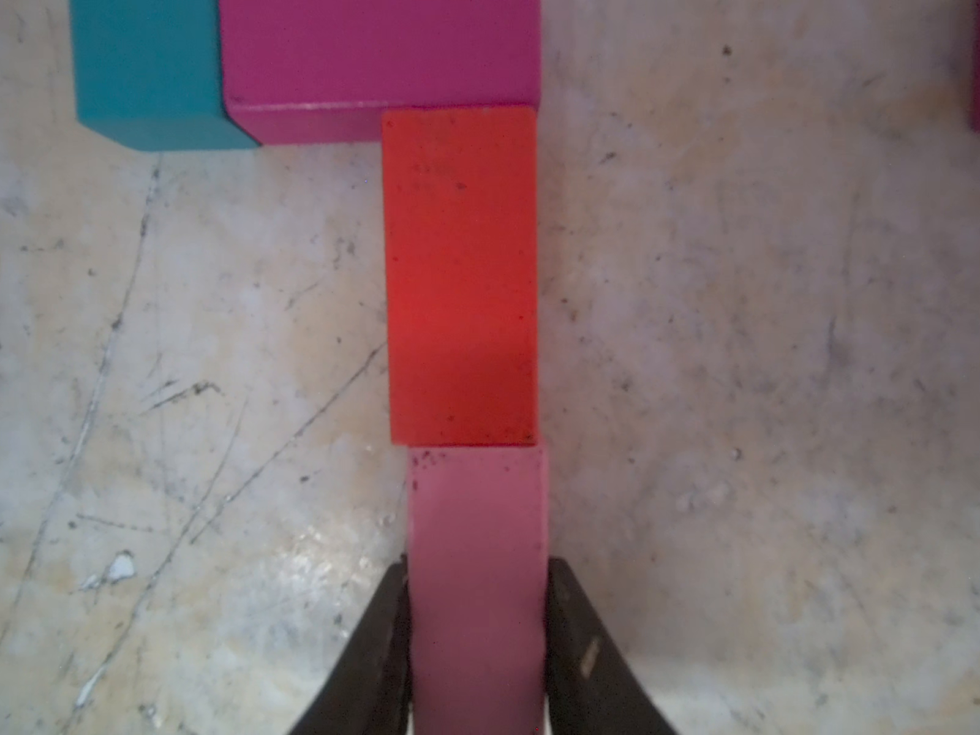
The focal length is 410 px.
distance from camera to the red block at 460,273?

The camera is 80 mm from the red block at 460,273.

From what the wrist cam shows, up or down to be dead-on the pink block at 476,572?

Up, in its own frame.

Fingertips to the magenta block at 378,58, what's the distance?

My estimate: 107 mm.

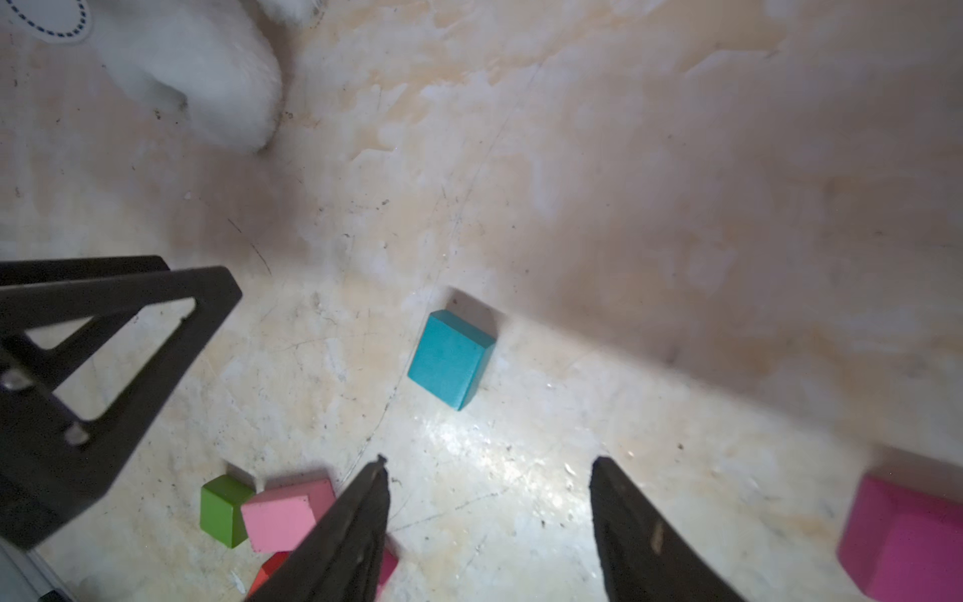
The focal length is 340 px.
distance from camera to the teal block at 451,358?

The camera is 147 mm from the teal block at 451,358.

